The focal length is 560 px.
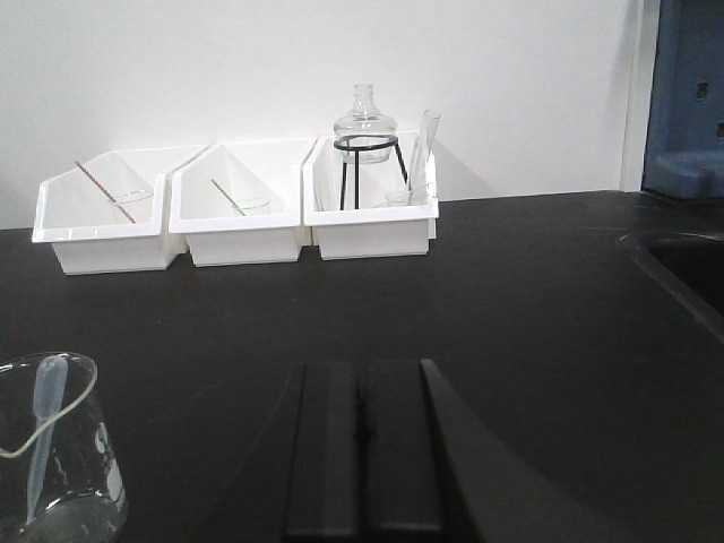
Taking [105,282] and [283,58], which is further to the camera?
[283,58]

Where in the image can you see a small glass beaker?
(398, 197)

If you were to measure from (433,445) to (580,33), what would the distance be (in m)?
0.785

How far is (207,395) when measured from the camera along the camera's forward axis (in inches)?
17.02

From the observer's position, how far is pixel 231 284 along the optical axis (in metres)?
0.619

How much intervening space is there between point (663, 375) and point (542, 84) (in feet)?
1.589

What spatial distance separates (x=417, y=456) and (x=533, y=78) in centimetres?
77.0

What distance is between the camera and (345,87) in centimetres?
78.3

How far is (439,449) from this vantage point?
87mm

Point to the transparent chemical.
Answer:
(423, 145)

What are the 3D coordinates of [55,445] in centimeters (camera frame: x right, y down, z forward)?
(-14.8, 9.3, 27.3)

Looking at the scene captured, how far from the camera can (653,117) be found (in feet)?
2.526

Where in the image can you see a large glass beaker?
[57, 453]

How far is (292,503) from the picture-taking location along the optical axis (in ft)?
0.239

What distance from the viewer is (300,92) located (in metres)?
0.788

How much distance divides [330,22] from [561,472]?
2.055ft

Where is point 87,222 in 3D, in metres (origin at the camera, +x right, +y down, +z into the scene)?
(-0.345, -0.040, 0.709)

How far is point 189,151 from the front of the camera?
81.5 centimetres

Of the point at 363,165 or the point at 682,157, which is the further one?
the point at 682,157

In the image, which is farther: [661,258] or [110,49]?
[110,49]
